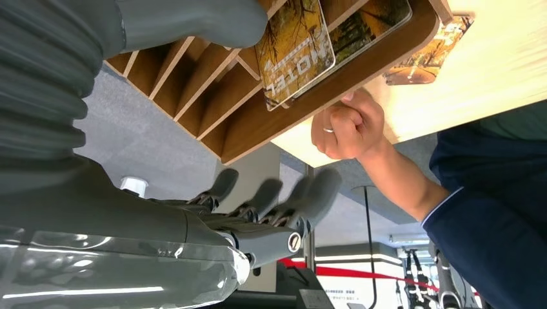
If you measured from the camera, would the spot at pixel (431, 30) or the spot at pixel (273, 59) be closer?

Should be the spot at pixel (431, 30).

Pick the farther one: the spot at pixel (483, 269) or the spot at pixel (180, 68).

The spot at pixel (483, 269) is deeper.

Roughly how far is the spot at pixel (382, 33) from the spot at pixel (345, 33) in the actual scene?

Somewhere around 2.2 centimeters.

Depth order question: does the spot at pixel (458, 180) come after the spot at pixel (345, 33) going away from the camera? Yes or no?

Yes

